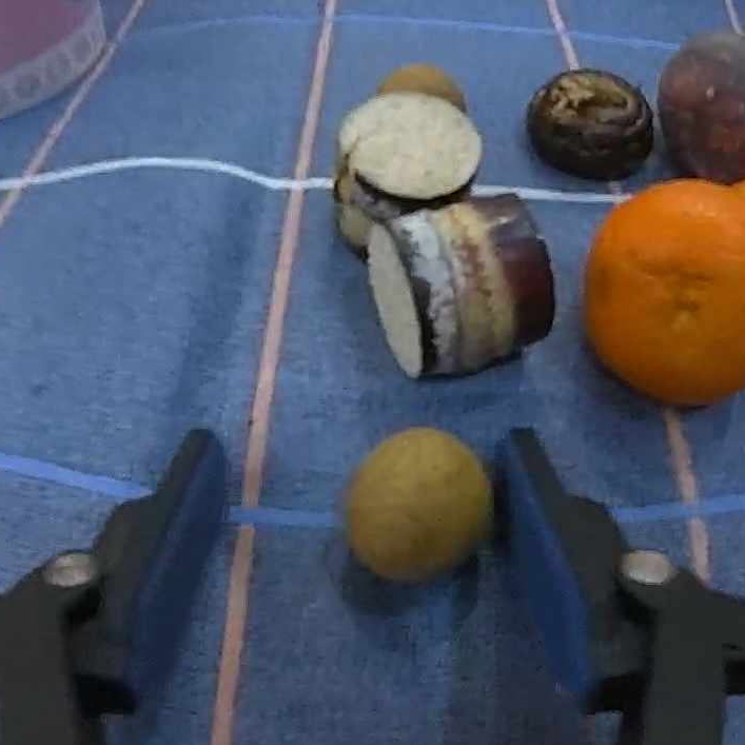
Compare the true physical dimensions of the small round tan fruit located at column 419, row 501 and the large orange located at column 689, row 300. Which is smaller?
small round tan fruit
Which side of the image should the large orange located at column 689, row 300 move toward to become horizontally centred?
left
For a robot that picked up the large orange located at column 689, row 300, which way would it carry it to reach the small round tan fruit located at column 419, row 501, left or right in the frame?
left
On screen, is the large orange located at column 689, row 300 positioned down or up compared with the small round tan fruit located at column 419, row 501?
up
